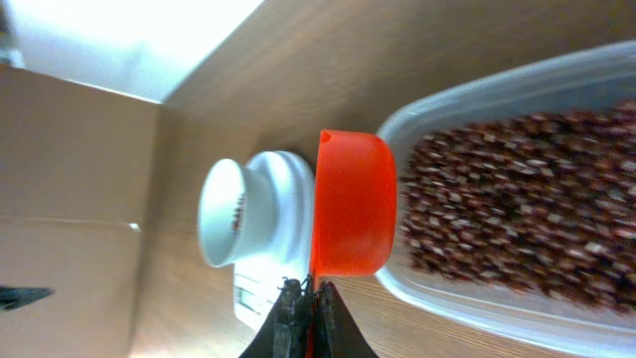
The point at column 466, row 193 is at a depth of 18.1 centimeters.
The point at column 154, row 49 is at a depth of 77.4 centimeters.
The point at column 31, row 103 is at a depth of 89.8 centimeters.
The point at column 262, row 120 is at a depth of 49.6 centimeters.
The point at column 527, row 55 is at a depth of 21.3 centimeters.
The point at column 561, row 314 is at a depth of 13.7 centimeters.
